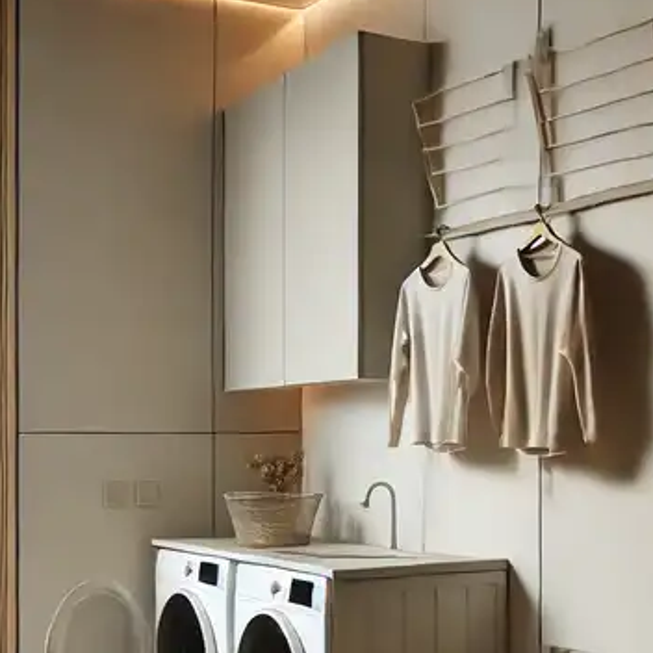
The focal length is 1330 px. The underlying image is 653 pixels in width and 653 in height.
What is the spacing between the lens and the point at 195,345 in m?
4.94

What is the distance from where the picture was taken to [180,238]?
4945 mm

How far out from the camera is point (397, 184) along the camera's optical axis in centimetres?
419

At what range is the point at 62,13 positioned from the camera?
4785 millimetres

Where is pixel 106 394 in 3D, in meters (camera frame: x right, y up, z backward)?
(-0.78, -0.24, -4.75)

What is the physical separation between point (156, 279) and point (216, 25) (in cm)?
100

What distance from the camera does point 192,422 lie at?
4.90m

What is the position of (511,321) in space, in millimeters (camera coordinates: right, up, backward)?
(511, 13, -3653)

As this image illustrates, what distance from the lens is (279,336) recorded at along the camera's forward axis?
15.0 ft

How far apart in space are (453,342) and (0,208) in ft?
5.68

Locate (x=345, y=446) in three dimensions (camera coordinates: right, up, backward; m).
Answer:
(0.07, -0.43, -4.73)

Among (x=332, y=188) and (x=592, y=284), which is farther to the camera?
(x=332, y=188)

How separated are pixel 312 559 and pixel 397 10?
6.17 feet

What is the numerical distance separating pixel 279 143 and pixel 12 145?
0.91 m

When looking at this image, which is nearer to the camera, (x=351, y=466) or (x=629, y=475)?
(x=629, y=475)

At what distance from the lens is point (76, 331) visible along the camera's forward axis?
471 centimetres

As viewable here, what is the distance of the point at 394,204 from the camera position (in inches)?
164

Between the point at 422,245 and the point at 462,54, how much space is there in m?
0.60

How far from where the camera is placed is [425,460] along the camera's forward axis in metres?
4.22

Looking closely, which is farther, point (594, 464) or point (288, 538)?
point (288, 538)

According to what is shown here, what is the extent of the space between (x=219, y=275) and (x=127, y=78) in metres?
0.77
